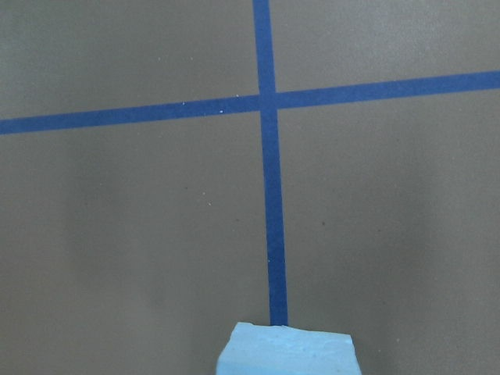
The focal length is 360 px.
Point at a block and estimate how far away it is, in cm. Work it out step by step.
Position in the image: (258, 349)
Endpoints: (224, 348), (354, 348)
Size in the image = 354 − 224 = 130 px
Real size ≈ 6.3 cm
Distance from the camera = focal length × real size ÷ size in the image = 360 × 6.3 ÷ 130 = 17.4 cm
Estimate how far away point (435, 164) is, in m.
0.20
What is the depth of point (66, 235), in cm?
22.6
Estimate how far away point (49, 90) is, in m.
0.24
